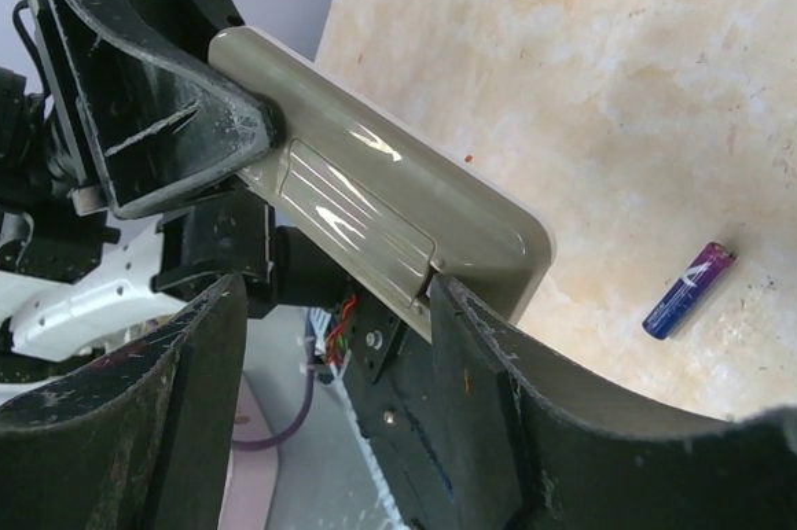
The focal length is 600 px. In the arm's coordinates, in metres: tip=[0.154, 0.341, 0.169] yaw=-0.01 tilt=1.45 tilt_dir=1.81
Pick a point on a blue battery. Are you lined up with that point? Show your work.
Blue battery: pixel (712, 262)
Where the gripper would land, going straight down: (730, 340)
Gap right in the picture ≈ 0.007 m (measured in the arm's xy plane; from this camera angle, the point appears left of the landing spot)
Gap up in the picture ≈ 0.026 m
Picture right, in the arm's axes = (cos(yaw), sin(yaw)) = (cos(-0.01), sin(-0.01)) = (1.000, -0.010)
Picture up, in the arm's axes = (-sin(yaw), cos(yaw)) = (0.010, 1.000)
Move = gap right × picture right + gap up × picture up = 0.007 × (1.000, -0.010) + 0.026 × (0.010, 1.000) = (0.007, 0.026) m
New position = tip + move = (0.154, 0.341) + (0.007, 0.026) = (0.161, 0.367) m
Distance to move = √(0.007² + 0.026²) = 0.027 m
Lined up (within 0.02 m)? 0.027 ≥ 0.02, so no
